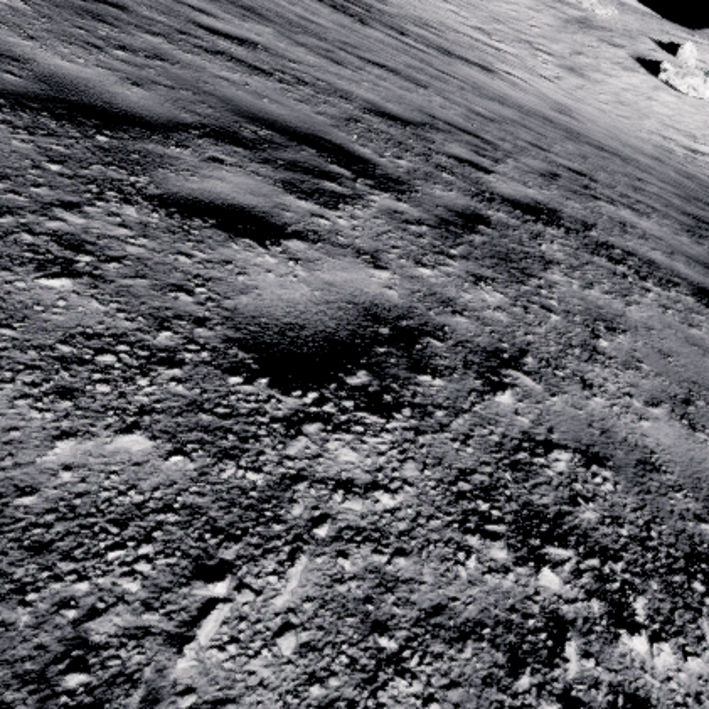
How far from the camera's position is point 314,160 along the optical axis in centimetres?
394

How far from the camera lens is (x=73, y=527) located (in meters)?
1.26

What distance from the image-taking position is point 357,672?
1221 millimetres

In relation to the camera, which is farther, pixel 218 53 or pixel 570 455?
pixel 218 53

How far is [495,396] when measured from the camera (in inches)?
91.5

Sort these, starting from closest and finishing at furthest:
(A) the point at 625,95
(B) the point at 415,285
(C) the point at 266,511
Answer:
(C) the point at 266,511 → (B) the point at 415,285 → (A) the point at 625,95

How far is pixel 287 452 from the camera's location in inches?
65.0

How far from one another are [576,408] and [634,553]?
0.79 m

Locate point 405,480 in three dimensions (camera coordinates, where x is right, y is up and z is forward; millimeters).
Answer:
(168, -405, 1733)

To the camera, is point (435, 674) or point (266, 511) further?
point (266, 511)

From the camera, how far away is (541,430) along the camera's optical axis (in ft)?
7.38

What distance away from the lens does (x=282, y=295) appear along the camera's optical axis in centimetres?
232

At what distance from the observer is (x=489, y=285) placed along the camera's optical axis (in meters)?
3.31

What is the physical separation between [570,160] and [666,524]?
8974mm

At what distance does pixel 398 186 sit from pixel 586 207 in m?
3.56

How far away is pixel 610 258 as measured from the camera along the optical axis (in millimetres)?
5088

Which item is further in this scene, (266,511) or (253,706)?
(266,511)

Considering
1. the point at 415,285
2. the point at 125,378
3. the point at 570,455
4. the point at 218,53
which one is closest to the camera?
the point at 125,378

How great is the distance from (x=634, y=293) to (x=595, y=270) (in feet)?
1.24

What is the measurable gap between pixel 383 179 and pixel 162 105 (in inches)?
64.3

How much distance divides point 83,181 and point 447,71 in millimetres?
13362

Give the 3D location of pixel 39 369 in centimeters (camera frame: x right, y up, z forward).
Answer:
(-87, -4, 156)

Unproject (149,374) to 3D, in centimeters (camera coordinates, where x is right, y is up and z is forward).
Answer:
(-62, -6, 170)
